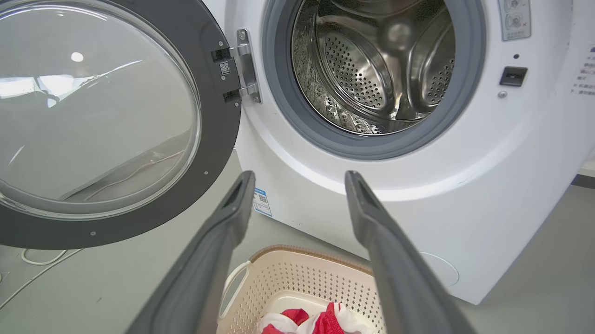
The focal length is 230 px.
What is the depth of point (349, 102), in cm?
77.5
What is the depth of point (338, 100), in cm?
76.1
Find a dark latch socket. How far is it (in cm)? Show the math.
Location: (513, 75)
Edges: (502, 75), (524, 77)
Size in the image = √((524 − 502)² + (77 − 75)²) = 22 px
True size ≈ 2.3 cm
Depth = focal length × true size / size in the image = 230 × 2.3 / 22 = 24.0 cm
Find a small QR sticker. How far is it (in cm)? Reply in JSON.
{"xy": [225, 68], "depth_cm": 41.9}
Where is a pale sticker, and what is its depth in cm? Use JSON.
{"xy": [514, 18], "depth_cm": 23.2}
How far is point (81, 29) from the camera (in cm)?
27.2
